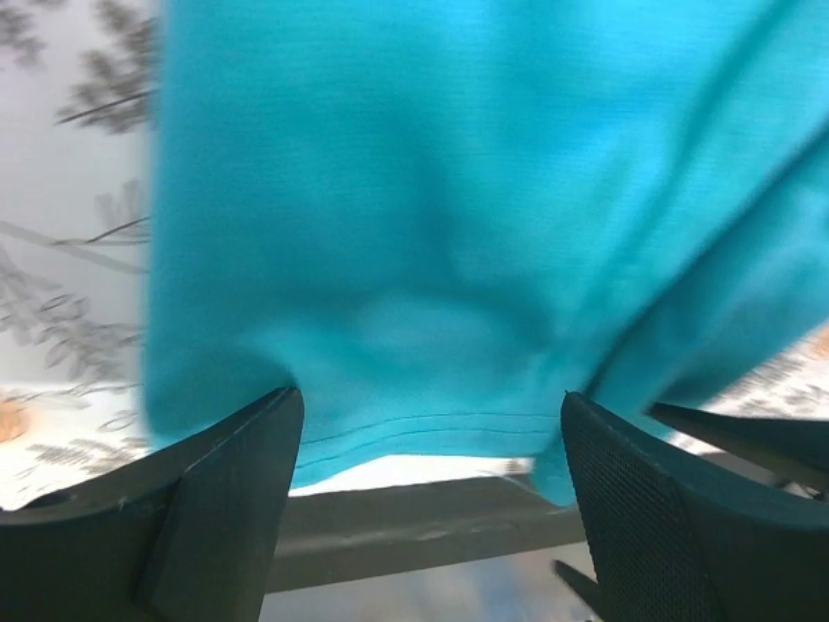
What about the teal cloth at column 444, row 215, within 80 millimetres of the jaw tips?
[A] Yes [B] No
A
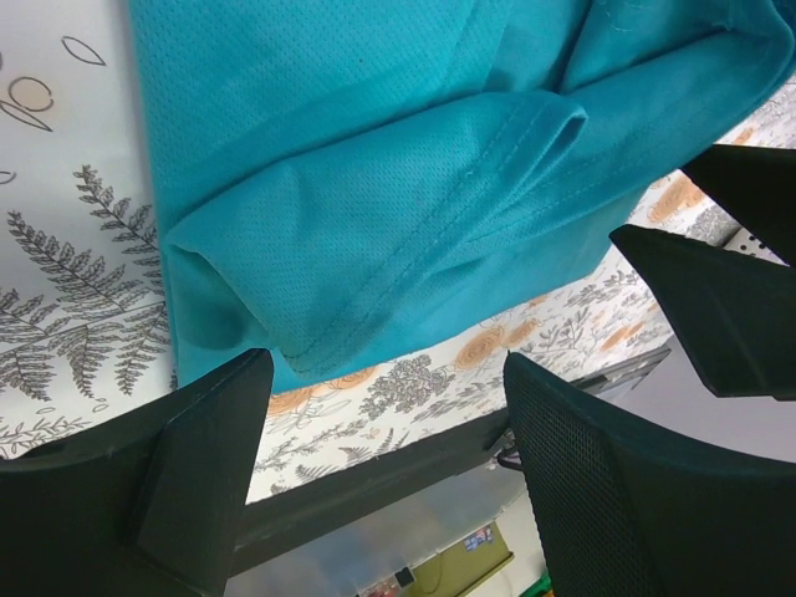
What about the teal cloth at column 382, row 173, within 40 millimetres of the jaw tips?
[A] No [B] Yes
A
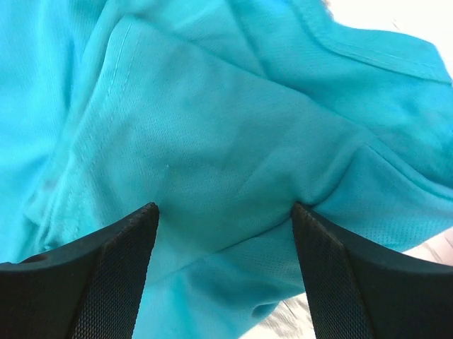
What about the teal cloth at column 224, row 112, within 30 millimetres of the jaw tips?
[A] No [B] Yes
A
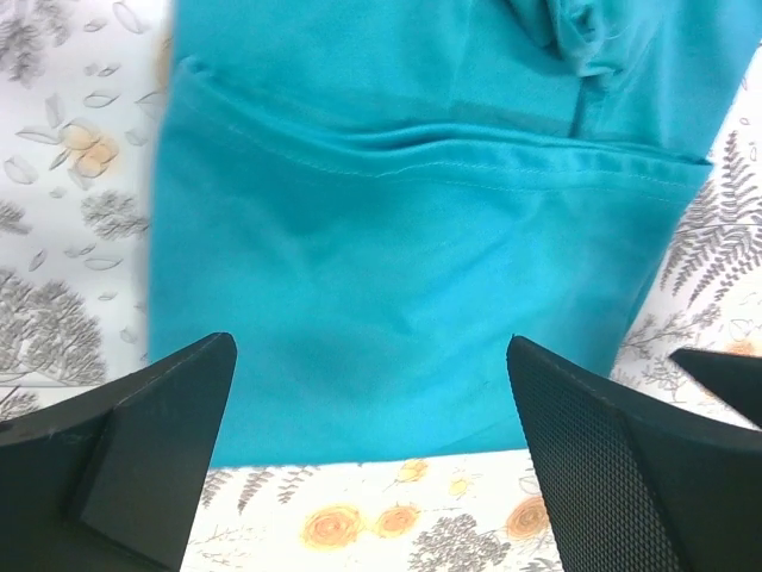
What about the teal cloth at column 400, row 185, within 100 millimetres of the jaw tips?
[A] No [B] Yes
B
